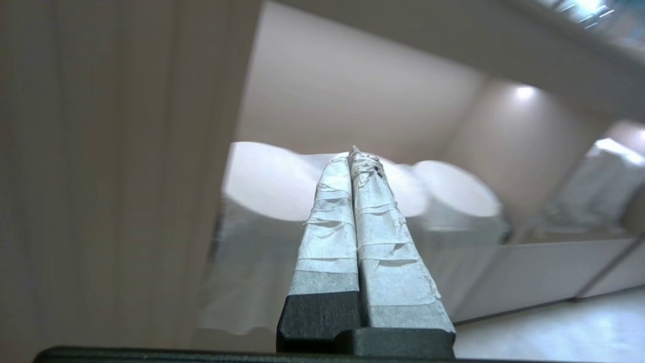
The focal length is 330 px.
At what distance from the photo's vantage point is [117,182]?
0.36 metres

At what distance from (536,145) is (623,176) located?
0.52 metres

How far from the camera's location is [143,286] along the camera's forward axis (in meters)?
0.47

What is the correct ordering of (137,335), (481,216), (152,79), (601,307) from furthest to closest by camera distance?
(601,307) → (481,216) → (137,335) → (152,79)

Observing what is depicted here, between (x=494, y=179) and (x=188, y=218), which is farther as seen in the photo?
(x=494, y=179)

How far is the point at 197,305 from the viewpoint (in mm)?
542

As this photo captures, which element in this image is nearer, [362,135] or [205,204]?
[205,204]

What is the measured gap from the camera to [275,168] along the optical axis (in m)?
0.67

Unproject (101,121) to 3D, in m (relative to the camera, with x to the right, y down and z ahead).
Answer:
(-0.223, -0.062, 0.318)

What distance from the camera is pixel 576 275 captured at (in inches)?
48.44

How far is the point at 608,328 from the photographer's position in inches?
51.39

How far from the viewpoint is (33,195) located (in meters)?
0.34

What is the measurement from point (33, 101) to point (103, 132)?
2.27 inches

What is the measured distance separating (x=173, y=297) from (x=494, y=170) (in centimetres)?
89.4

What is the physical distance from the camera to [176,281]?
489 millimetres

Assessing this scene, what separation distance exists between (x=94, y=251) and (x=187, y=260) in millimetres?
117

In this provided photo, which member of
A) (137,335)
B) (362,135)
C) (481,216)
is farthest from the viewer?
(362,135)

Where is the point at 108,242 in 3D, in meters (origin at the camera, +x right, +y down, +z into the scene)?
(-0.275, 0.074, 0.405)

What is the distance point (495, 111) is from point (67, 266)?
1.05 meters

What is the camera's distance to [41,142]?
0.31 meters

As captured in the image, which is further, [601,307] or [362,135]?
[601,307]

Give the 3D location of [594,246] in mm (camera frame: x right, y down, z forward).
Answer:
(954, 222, 1132)

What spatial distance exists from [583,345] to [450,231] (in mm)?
939
